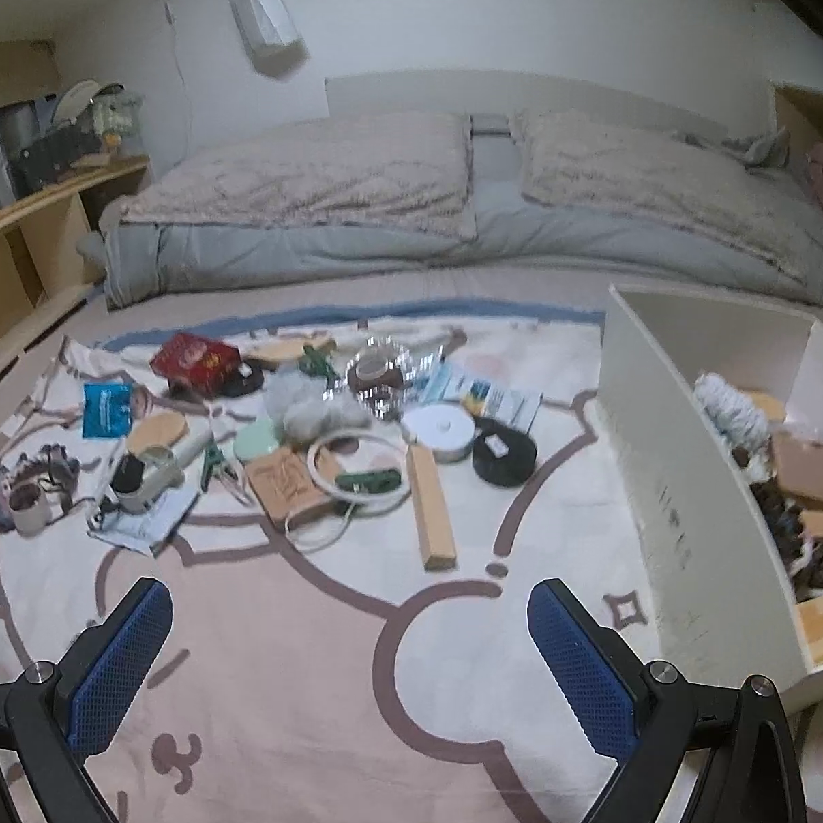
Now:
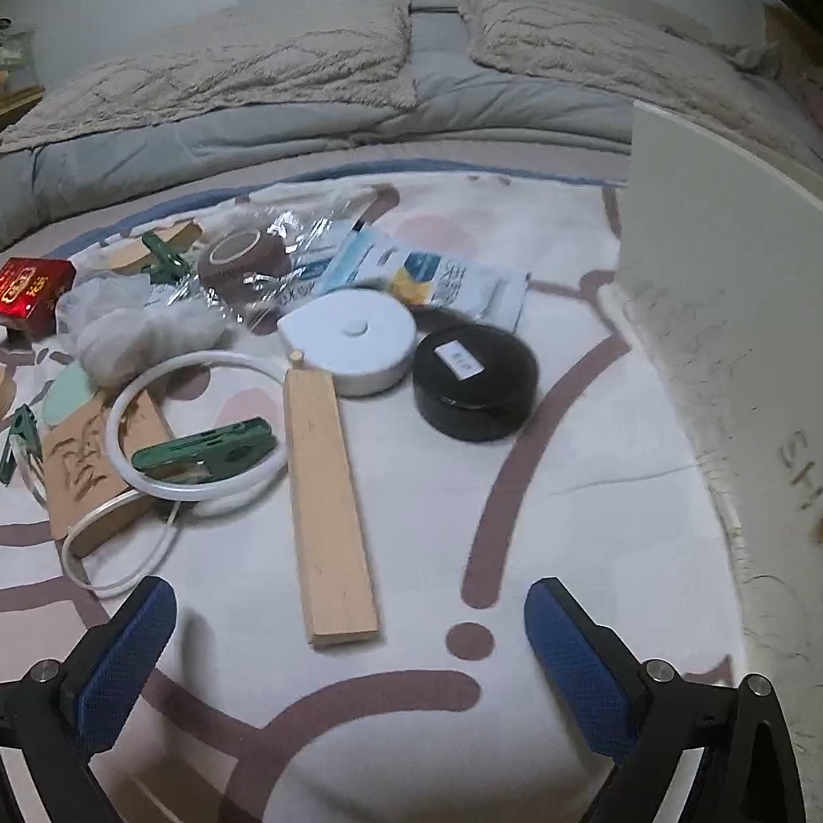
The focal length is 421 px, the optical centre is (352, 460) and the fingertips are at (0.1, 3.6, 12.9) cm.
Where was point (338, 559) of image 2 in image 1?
[440, 528]
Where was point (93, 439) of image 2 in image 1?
[290, 469]
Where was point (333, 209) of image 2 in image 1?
[428, 346]
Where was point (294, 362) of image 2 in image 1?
[410, 441]
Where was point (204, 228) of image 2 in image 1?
[338, 342]
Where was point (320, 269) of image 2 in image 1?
[421, 386]
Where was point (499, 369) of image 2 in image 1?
[516, 452]
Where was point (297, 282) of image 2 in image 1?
[408, 393]
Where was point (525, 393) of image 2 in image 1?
[529, 465]
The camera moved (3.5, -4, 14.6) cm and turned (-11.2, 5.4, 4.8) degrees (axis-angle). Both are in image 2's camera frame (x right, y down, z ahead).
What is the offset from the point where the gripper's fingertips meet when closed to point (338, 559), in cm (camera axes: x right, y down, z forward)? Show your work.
Match in image 1: (440, 528)
Lens distortion: small
Corrected for the turn = (440, 528) rotated by (11.2, -5.4, -4.8) degrees = (400, 439)
Parallax in y = 439 - 559 = -120 px
Pixels from centre = 439 - 460 = -21 px
Depth = (focal length × move down - pixels from centre × move ahead) / parallax = (421 × (-4) - (-21) × 14.6) / (-120) = (-1684 - (-306.6)) / (-120) = -1377.4 / (-120) = 11.5 cm
Right of the camera = (x - centre x) × depth / focal length = (338 - 352) × 11.5 / 421 = -0.4 cm
Down from the camera = (y - centre y) × depth / focal length = (559 - 460) × 11.5 / 421 = 2.7 cm
Offset = (right, down, depth) - fingertips = (-0.4, 2.7, 11.5) - (0.1, 3.6, 12.9) = (-0.5, -0.9, -1.4) cm
Would closing now pinch that exact spot? maybe
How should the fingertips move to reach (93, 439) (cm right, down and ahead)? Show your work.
Match in image 1: (290, 469)
Lens distortion: too large to triangulate
Depth ≈ 15.6 cm
Right of the camera ≈ -11.1 cm
Down from the camera ≈ -0.9 cm
Offset = (right, down, depth) - fingertips = (-11.1, -0.9, 15.6) - (0.1, 3.6, 12.9) = (-11.2, -4.5, 2.7) cm
Would closing now pinch that exact spot? no
